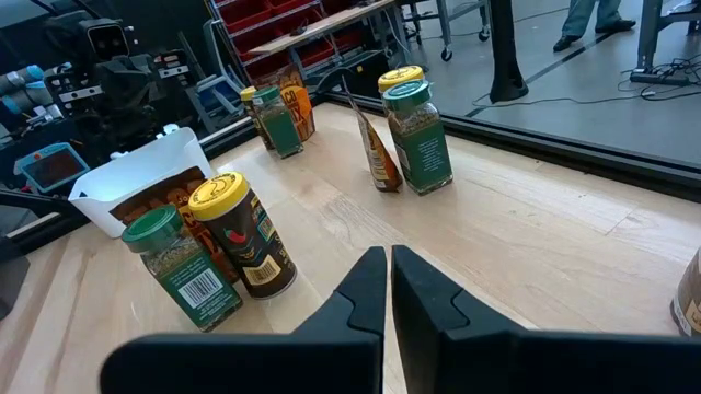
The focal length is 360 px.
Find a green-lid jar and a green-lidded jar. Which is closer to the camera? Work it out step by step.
Green-lid jar: at (271, 108), depth: about 53.9 cm
Green-lidded jar: at (157, 236), depth: about 26.2 cm
Depths: 26.2 < 53.9
Answer: green-lidded jar
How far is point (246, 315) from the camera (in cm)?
31.0
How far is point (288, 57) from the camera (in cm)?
372.1
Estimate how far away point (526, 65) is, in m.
2.93
